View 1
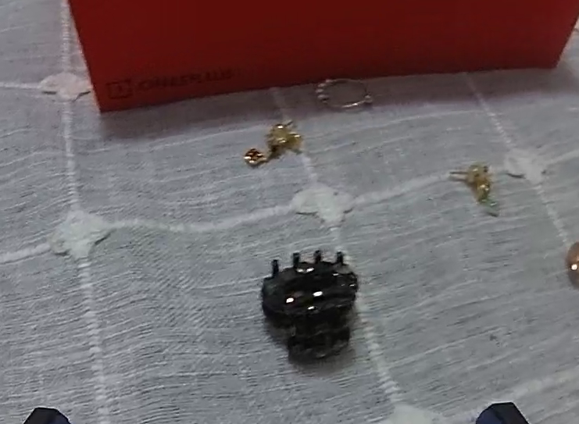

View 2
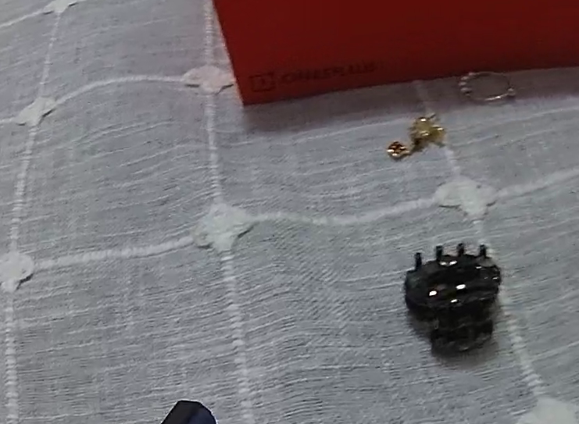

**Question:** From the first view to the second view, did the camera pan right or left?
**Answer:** left

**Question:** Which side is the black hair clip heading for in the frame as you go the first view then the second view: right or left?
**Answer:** right

